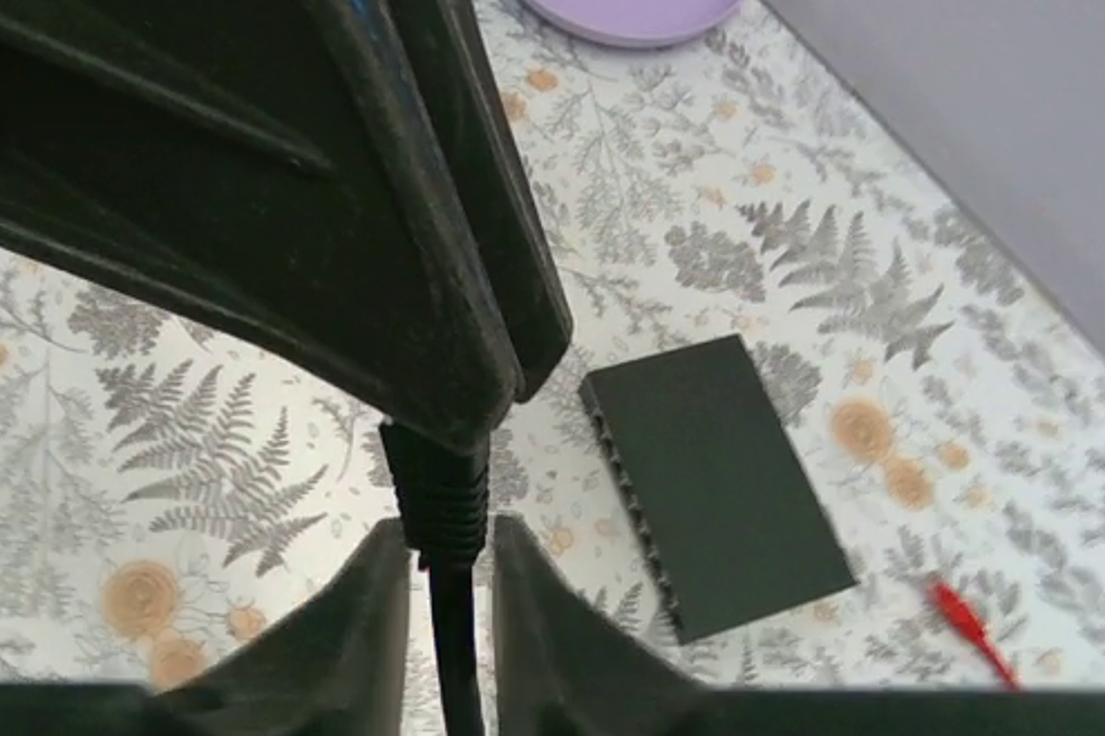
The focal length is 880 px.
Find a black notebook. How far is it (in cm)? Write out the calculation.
Position in the image: (730, 520)
Endpoints: (662, 353), (769, 614)
Apparent size = √((769 - 662)² + (614 - 353)²) = 282 px
Physical size ≈ 15.6 cm
Depth = focal length × physical size / apparent size = 880 × 15.6 / 282 = 48.7 cm
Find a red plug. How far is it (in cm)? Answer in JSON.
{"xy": [954, 605], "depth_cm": 48.2}
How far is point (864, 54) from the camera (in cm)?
64.0
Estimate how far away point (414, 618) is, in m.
0.47
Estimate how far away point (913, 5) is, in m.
0.59
